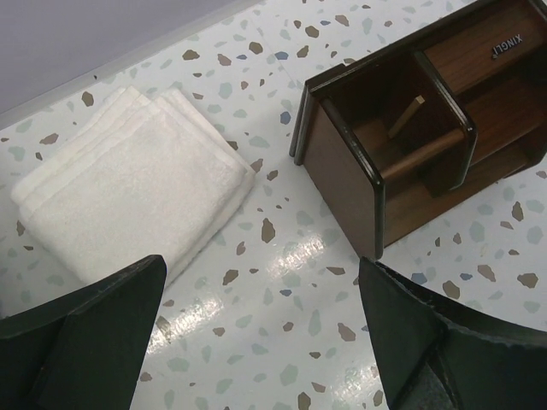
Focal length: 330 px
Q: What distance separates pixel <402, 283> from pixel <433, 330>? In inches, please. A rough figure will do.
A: roughly 1 inch
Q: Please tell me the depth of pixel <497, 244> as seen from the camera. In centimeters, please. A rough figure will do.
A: I'd say 33 centimeters.
